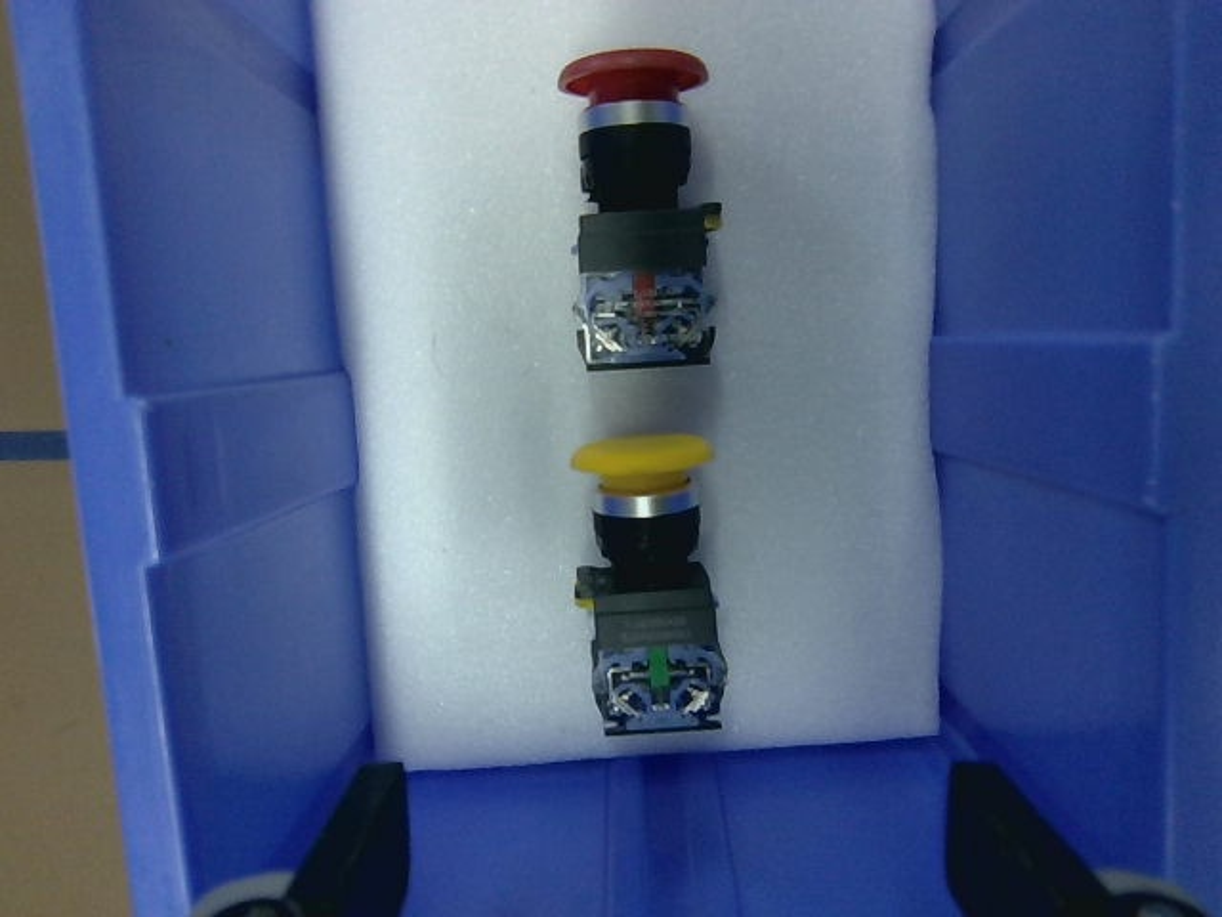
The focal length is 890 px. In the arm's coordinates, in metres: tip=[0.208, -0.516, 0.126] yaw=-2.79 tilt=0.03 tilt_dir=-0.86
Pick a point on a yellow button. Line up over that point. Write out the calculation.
Yellow button: pixel (644, 575)
Where the gripper would land: (668, 656)
Offset right in the image ≈ -0.006 m
Offset up in the image ≈ 0.021 m
Image right, in the arm's axes = (cos(yaw), sin(yaw)) = (cos(-2.79), sin(-2.79)) = (-0.939, -0.344)
Image up, in the arm's axes = (-sin(yaw), cos(yaw)) = (0.344, -0.939)
Move = offset right × image right + offset up × image up = -0.006 × (-0.939, -0.344) + 0.021 × (0.344, -0.939) = (0.013, -0.018) m
Target = tip + move = (0.208, -0.516) + (0.013, -0.018) = (0.221, -0.534) m
Distance to move = √(0.013² + (-0.018)²) = 0.022 m
Already lined up (within 0.02 m)? 0.022 ≥ 0.02, so no
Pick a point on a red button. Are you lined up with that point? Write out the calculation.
Red button: pixel (638, 232)
Where the gripper would land: (668, 656)
Offset right in the image ≈ -0.006 m
Offset up in the image ≈ 0.110 m
Image right, in the arm's axes = (cos(yaw), sin(yaw)) = (cos(-2.79), sin(-2.79)) = (-0.939, -0.344)
Image up, in the arm's axes = (-sin(yaw), cos(yaw)) = (0.344, -0.939)
Move = offset right × image right + offset up × image up = -0.006 × (-0.939, -0.344) + 0.110 × (0.344, -0.939) = (0.043, -0.101) m
Target = tip + move = (0.208, -0.516) + (0.043, -0.101) = (0.251, -0.617) m
Distance to move = √(0.043² + (-0.101)²) = 0.110 m
Lined up (within 0.02 m)? 0.110 ≥ 0.02, so no
